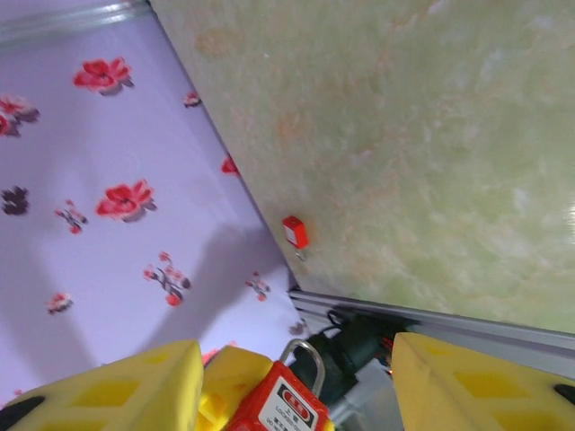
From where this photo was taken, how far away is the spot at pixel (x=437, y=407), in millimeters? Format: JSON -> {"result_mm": 66}
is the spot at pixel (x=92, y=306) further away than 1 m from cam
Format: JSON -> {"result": false}
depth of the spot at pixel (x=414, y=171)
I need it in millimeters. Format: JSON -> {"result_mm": 318}
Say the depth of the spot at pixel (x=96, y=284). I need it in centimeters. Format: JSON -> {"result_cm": 69.3}
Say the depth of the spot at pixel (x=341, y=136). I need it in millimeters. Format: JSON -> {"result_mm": 383}
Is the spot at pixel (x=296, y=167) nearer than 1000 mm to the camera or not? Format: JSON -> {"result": true}
